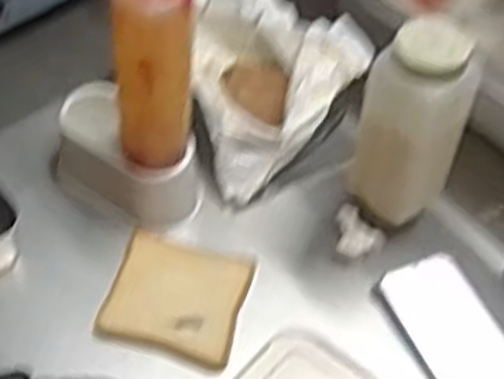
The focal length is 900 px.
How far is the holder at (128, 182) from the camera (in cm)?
91.5
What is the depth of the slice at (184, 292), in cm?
85.3
